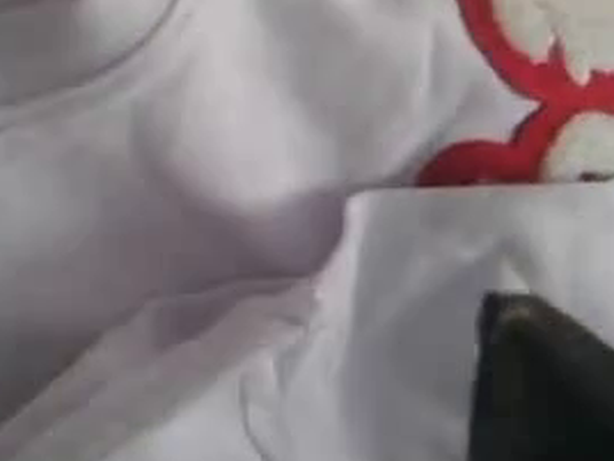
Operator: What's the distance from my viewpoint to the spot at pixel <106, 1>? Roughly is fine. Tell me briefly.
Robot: Relative to the camera, the spot at pixel <106, 1> sits at a depth of 0.23 m.
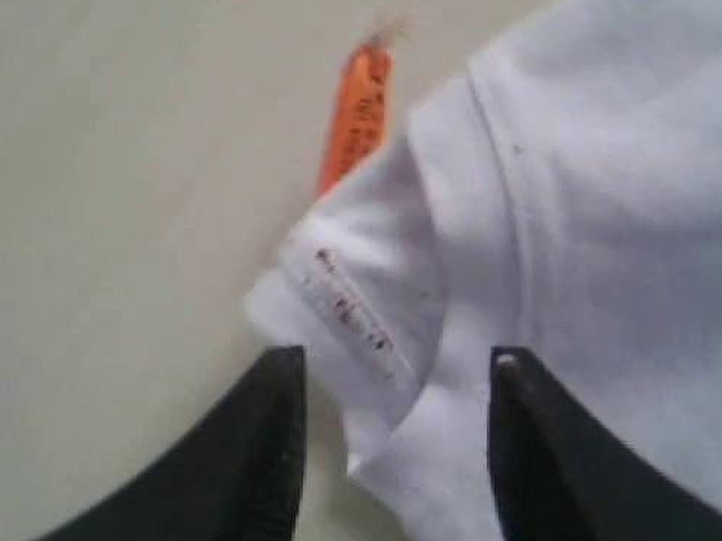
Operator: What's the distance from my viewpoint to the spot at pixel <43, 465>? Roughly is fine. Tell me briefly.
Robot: Relative to the camera, the spot at pixel <43, 465> sits at a depth of 0.26 m.
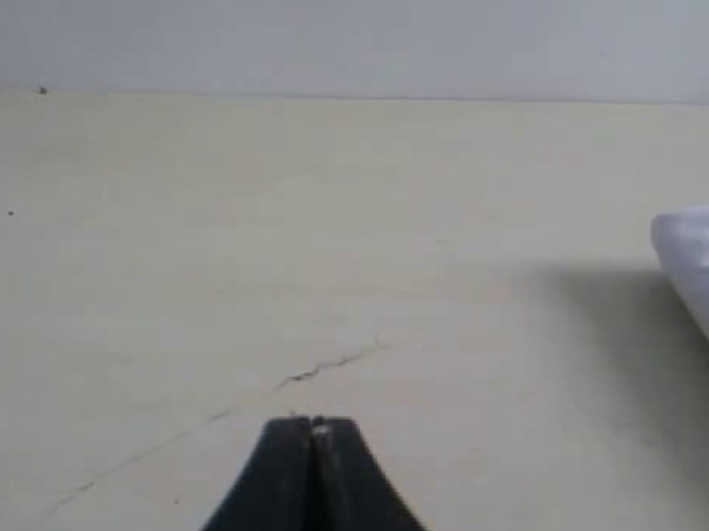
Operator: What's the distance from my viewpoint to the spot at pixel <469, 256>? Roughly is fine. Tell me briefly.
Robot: Relative to the camera, the spot at pixel <469, 256> sits at a depth of 0.48 m.
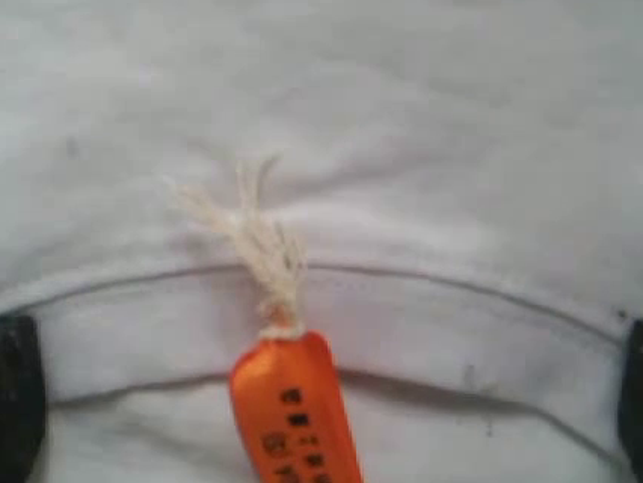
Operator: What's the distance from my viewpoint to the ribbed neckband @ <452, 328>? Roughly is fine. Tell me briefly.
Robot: Relative to the camera, the ribbed neckband @ <452, 328> sits at a depth of 0.12 m.
